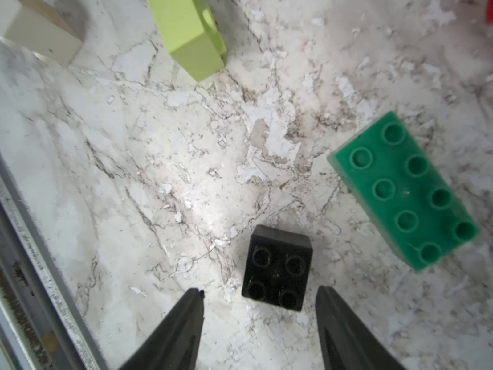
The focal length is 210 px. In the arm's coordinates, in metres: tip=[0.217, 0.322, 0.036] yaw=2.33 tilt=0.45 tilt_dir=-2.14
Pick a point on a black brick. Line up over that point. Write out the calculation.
Black brick: pixel (277, 265)
Going straight down, the gripper lands at: (257, 293)
Offset right in the picture ≈ 0.010 m
Offset up in the picture ≈ 0.013 m
Picture right, in the arm's axes = (cos(yaw), sin(yaw)) = (cos(2.33), sin(2.33)) = (-0.688, 0.725)
Picture up, in the arm's axes = (-sin(yaw), cos(yaw)) = (-0.725, -0.688)
Move = offset right × picture right + offset up × picture up = 0.010 × (-0.688, 0.725) + 0.013 × (-0.725, -0.688) = (-0.016, -0.002) m
Target = tip + move = (0.217, 0.322) + (-0.016, -0.002) = (0.201, 0.320) m
Distance to move = √((-0.016)² + (-0.002)²) = 0.016 m
Already lined up (within 0.02 m)? 0.016 < 0.02, so yes
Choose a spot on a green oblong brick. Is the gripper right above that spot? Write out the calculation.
Green oblong brick: pixel (405, 192)
Going straight down, the gripper lands at: (257, 293)
Offset right in the picture ≈ 0.067 m
Offset up in the picture ≈ 0.048 m
Picture right, in the arm's axes = (cos(yaw), sin(yaw)) = (cos(2.33), sin(2.33)) = (-0.688, 0.725)
Picture up, in the arm's axes = (-sin(yaw), cos(yaw)) = (-0.725, -0.688)
Move = offset right × picture right + offset up × picture up = 0.067 × (-0.688, 0.725) + 0.048 × (-0.725, -0.688) = (-0.081, 0.016) m
Target = tip + move = (0.217, 0.322) + (-0.081, 0.016) = (0.136, 0.338) m
Distance to move = √((-0.081)² + 0.016²) = 0.083 m
Lined up (within 0.02 m)? 0.083 ≥ 0.02, so no
